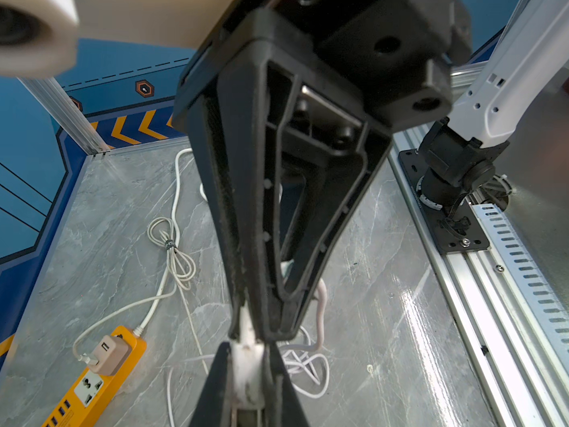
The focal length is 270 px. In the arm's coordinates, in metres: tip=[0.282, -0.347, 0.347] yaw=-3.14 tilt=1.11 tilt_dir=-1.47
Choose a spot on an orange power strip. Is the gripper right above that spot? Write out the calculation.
Orange power strip: at (71, 421)
Going straight down, the gripper lands at: (300, 395)
Gap right in the picture ≈ -0.311 m
Gap up in the picture ≈ -0.026 m
Picture right, in the arm's axes = (cos(yaw), sin(yaw)) = (cos(-3.14), sin(-3.14)) = (-1.000, -0.002)
Picture up, in the arm's axes = (-sin(yaw), cos(yaw)) = (0.002, -1.000)
Move = gap right · picture right + gap up · picture up = -0.311 · (-1.000, -0.002) + (-0.026) · (0.002, -1.000) = (0.311, 0.027) m
Target = tip + move = (0.282, -0.347) + (0.311, 0.027) = (0.593, -0.320) m
Length of the move = √(0.311² + 0.027²) = 0.312 m
Lined up (within 0.02 m)? 0.312 ≥ 0.02, so no
